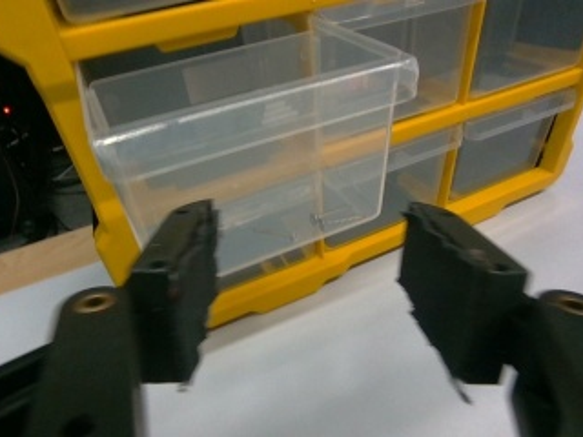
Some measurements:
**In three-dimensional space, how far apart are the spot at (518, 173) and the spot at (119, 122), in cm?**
Estimated: 35.1cm.

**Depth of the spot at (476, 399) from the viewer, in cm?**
Its depth is about 24.5cm.

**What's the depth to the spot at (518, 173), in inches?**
About 14.9in from the camera.

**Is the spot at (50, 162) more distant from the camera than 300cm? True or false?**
false

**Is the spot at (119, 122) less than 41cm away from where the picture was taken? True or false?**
true

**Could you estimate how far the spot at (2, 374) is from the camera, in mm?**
Maybe 60mm.

